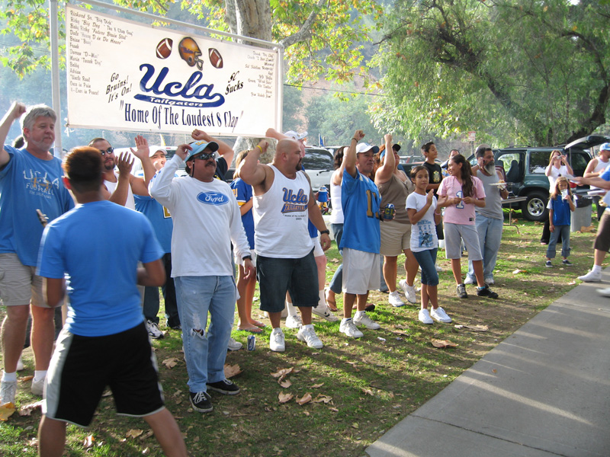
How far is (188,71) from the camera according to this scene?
5184mm

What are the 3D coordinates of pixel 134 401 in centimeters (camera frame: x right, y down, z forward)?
(-86, 88, 265)

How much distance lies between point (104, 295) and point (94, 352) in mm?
282

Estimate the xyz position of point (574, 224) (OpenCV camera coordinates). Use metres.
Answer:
(6.85, -0.11, 13.29)

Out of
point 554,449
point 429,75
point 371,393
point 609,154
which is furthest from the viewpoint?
point 429,75

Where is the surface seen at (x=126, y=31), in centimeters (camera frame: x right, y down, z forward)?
(-164, -180, 479)

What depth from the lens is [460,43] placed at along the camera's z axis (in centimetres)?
1967

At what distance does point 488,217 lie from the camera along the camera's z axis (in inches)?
305

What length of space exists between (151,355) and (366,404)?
1.90 m

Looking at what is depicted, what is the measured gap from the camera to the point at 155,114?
4977mm

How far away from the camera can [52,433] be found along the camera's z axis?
2.59 m

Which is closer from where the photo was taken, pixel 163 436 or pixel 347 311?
pixel 163 436

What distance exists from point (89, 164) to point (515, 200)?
34.4ft

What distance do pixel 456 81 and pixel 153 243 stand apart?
19.2 m

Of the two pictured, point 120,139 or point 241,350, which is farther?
point 120,139

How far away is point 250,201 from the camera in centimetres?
566

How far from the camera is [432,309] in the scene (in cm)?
612

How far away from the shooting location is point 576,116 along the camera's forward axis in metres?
18.5

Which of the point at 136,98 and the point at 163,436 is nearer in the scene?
the point at 163,436

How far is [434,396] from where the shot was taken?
4.11 meters

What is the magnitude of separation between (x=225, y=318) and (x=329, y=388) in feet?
3.50

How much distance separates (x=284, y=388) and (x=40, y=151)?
2.61 m

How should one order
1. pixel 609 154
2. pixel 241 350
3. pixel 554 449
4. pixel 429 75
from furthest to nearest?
pixel 429 75, pixel 609 154, pixel 241 350, pixel 554 449
